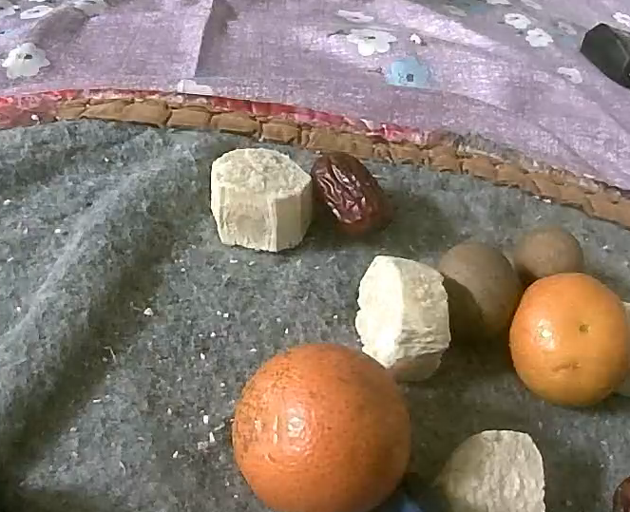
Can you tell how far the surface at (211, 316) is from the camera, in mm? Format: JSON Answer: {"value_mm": 145}
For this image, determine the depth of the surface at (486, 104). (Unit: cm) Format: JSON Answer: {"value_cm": 24.1}
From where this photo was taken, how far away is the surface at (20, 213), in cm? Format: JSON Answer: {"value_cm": 16.1}
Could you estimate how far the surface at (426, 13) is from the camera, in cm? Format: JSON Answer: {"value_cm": 30.0}
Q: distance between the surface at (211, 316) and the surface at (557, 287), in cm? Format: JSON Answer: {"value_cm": 8.8}
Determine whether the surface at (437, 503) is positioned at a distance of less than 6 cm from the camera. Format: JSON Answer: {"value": false}
